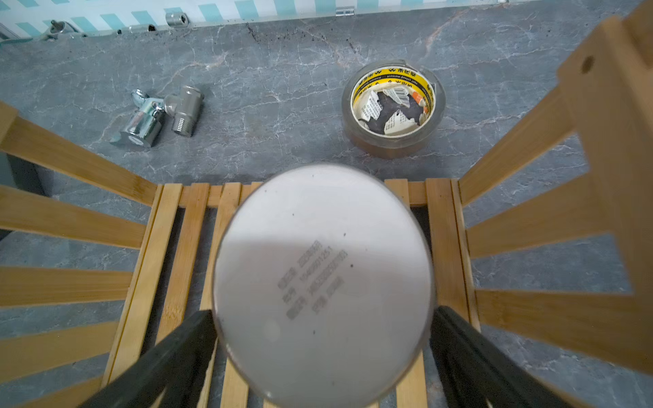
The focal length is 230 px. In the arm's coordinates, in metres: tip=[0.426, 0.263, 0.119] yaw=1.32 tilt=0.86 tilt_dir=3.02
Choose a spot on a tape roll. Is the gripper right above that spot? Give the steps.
Tape roll: at (391, 105)
Where the gripper would land: (323, 327)
Error right in the picture ≈ 0.058 m
Error up in the picture ≈ 0.183 m
Picture right, in the arm's axes = (cos(yaw), sin(yaw)) = (cos(1.32), sin(1.32)) = (0.248, 0.969)
Picture up, in the arm's axes = (-sin(yaw), cos(yaw)) = (-0.969, 0.248)
Move = error right · picture right + error up · picture up = 0.058 · (0.248, 0.969) + 0.183 · (-0.969, 0.248) = (-0.163, 0.102) m
New position = tip + move = (0.426, 0.263) + (-0.163, 0.102) = (0.263, 0.365) m
Length of the move = √((-0.163)² + 0.102²) = 0.192 m
Lined up (within 0.02 m)? 0.192 ≥ 0.02, so no
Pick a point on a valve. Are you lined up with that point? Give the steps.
Valve: at (158, 117)
Where the gripper would land: (323, 327)
Error right in the picture ≈ -0.215 m
Error up in the picture ≈ 0.197 m
Picture right, in the arm's axes = (cos(yaw), sin(yaw)) = (cos(1.32), sin(1.32)) = (0.248, 0.969)
Picture up, in the arm's axes = (-sin(yaw), cos(yaw)) = (-0.969, 0.248)
Move = error right · picture right + error up · picture up = -0.215 · (0.248, 0.969) + 0.197 · (-0.969, 0.248) = (-0.244, -0.159) m
New position = tip + move = (0.426, 0.263) + (-0.244, -0.159) = (0.182, 0.104) m
Length of the move = √((-0.244)² + (-0.159)²) = 0.291 m
Lined up (within 0.02 m)? 0.291 ≥ 0.02, so no
